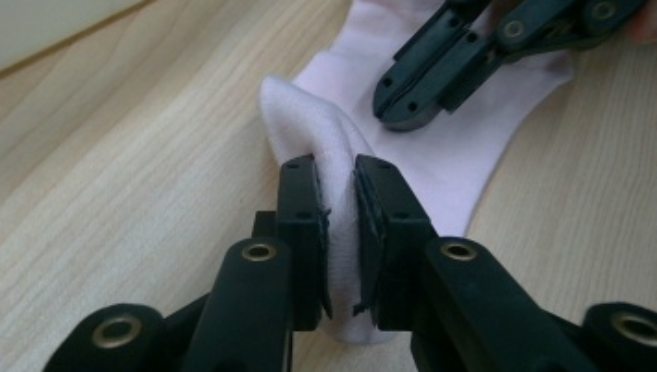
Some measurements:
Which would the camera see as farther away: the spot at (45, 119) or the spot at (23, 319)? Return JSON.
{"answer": "spot at (45, 119)"}
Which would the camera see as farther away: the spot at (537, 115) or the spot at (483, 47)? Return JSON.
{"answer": "spot at (537, 115)"}
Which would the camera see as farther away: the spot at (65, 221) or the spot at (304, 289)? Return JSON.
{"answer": "spot at (65, 221)"}
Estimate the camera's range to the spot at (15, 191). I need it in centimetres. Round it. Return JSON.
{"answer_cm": 12}
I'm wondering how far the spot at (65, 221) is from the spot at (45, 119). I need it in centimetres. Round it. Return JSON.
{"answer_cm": 4}
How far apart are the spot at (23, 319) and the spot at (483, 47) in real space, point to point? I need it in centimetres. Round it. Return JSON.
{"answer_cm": 16}
